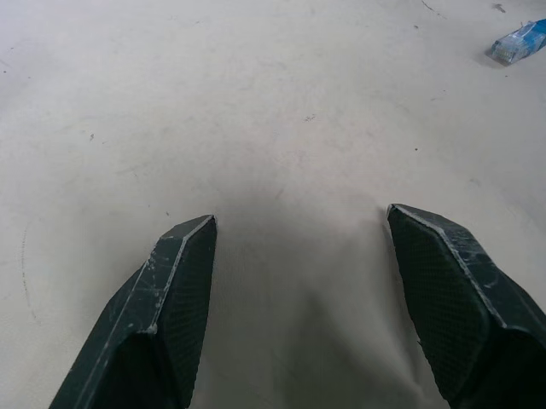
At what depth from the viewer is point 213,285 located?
0.315 feet

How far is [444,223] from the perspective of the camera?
8.1cm

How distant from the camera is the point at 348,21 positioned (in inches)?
6.25

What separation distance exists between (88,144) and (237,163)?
0.184ft

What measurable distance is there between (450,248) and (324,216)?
0.043 m

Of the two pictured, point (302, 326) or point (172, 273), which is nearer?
point (172, 273)

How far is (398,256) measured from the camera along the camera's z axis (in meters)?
0.096

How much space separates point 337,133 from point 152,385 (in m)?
0.098

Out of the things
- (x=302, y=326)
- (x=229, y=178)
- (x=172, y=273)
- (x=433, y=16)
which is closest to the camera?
(x=172, y=273)

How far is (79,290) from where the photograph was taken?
0.310 ft

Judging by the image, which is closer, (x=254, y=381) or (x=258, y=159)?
(x=254, y=381)

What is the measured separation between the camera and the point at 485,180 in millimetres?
113

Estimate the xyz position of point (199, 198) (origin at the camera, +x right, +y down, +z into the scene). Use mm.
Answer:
(-24, -2, 111)

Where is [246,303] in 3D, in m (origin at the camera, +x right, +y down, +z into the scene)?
(-0.007, 0.027, 0.093)

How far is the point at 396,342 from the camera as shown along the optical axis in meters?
0.086

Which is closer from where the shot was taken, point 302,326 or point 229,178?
point 302,326

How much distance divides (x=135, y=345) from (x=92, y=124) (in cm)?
10.0

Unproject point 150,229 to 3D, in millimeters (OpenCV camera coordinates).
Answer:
(-38, 7, 105)

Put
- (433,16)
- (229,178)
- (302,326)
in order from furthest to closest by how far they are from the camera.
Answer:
(433,16) > (229,178) > (302,326)

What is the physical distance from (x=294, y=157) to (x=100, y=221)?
68mm

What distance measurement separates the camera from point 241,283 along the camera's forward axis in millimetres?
96

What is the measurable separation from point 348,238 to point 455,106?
0.075 m

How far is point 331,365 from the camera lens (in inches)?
3.30
